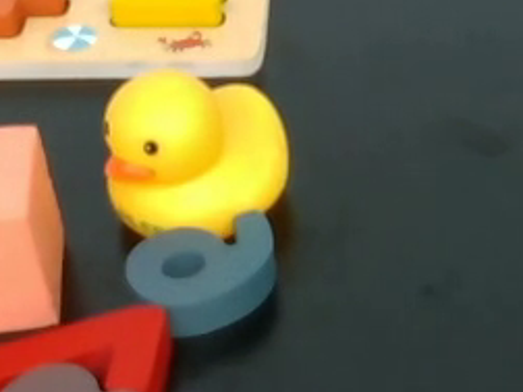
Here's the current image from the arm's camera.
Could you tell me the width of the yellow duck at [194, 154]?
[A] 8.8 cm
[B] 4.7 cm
B
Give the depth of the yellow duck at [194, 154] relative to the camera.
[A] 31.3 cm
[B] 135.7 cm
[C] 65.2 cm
A
